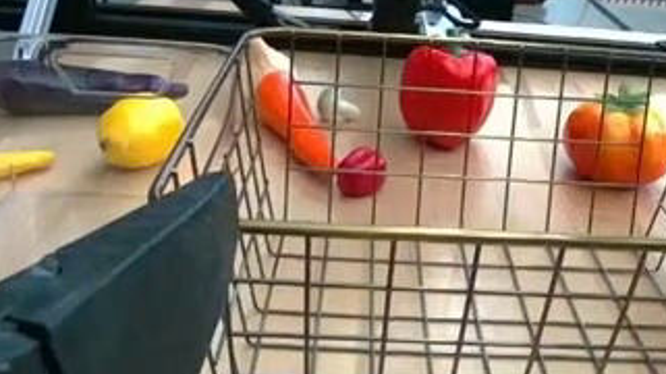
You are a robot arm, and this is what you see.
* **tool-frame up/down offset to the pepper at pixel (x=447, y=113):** 14cm down.
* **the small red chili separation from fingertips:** 36cm.
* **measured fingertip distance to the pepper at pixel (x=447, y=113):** 43cm.
